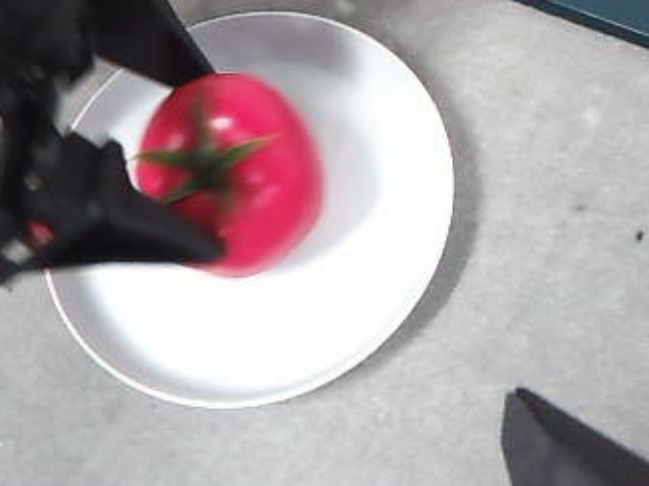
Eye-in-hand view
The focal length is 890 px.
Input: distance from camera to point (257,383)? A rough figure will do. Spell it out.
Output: Thirty-seven centimetres.
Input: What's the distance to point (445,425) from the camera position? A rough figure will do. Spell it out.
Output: Thirty-six centimetres.
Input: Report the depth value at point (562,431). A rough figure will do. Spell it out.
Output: Eleven centimetres.
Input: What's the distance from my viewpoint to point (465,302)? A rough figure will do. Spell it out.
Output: Thirty-seven centimetres.
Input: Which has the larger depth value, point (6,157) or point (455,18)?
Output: Point (455,18).
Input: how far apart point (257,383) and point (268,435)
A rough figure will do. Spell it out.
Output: Two centimetres.
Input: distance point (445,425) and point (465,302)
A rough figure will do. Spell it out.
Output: Five centimetres.
